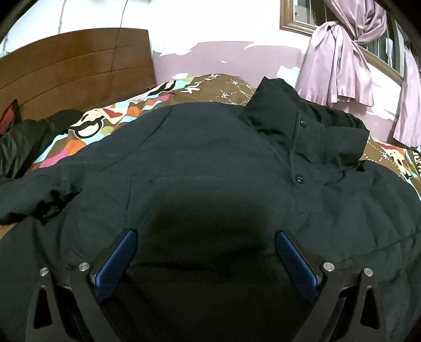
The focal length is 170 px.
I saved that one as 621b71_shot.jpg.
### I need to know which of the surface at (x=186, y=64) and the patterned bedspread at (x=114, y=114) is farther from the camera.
surface at (x=186, y=64)

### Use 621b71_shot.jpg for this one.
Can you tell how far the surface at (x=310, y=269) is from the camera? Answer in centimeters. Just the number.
6.0

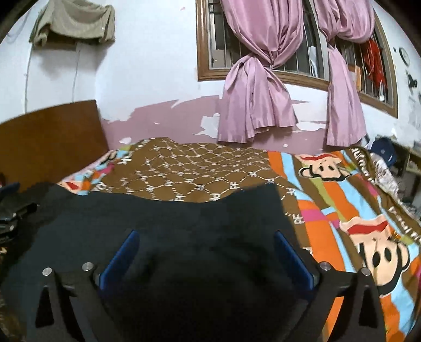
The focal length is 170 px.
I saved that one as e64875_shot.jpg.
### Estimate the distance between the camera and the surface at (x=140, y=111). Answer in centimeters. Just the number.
111.4

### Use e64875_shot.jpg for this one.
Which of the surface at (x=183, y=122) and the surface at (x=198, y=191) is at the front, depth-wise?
surface at (x=198, y=191)

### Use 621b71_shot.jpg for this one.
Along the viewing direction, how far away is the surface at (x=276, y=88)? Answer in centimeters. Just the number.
21.0

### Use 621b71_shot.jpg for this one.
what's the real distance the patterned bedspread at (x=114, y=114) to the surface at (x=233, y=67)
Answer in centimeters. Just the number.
73.9

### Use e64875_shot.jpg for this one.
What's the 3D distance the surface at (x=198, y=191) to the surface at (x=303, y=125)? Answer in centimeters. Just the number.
87.8

